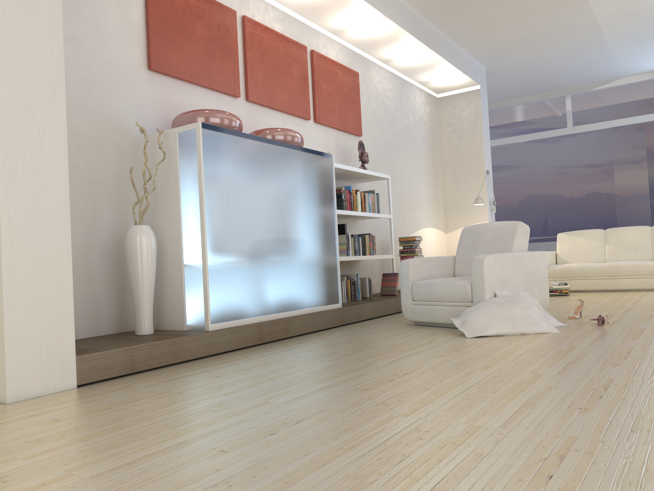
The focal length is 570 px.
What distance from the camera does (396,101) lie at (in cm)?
796

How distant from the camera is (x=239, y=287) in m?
4.02

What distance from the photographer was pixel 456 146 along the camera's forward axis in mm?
9099

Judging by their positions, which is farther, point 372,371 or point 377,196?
point 377,196

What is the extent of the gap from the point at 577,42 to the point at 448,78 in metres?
1.91

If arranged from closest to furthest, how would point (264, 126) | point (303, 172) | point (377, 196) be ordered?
point (303, 172)
point (264, 126)
point (377, 196)

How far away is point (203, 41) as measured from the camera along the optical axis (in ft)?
15.6

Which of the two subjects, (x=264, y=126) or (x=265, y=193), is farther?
(x=264, y=126)

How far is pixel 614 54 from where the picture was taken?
28.9 ft

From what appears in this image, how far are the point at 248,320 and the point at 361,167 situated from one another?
117 inches

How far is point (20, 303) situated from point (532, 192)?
1491 centimetres

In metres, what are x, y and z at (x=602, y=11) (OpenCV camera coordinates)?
(3.50, -2.97, 7.20)

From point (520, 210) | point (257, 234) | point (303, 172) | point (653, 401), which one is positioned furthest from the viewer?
point (520, 210)

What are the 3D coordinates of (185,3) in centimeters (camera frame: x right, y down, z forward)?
(-116, -197, 463)

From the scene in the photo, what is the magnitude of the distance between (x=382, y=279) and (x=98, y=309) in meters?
3.51

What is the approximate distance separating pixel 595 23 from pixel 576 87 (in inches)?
121

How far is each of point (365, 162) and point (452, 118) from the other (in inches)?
129

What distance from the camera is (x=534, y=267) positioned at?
4619mm

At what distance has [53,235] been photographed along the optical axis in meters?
2.84

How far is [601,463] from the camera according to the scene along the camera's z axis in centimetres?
151

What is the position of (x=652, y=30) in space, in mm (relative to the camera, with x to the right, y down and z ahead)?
(4555, -3008, 7928)

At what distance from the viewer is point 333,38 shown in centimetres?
663

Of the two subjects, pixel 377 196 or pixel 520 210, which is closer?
pixel 377 196
